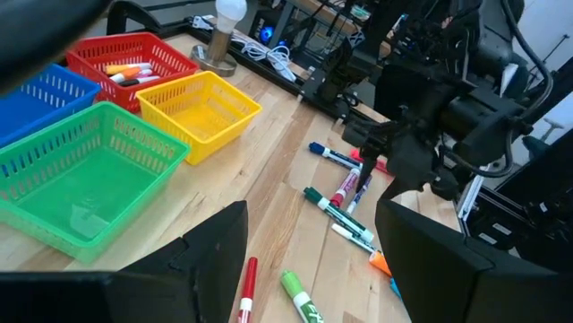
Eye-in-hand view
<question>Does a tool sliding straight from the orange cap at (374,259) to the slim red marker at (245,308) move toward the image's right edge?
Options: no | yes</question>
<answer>no</answer>
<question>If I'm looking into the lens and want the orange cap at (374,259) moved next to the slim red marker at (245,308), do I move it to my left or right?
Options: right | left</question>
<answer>right</answer>
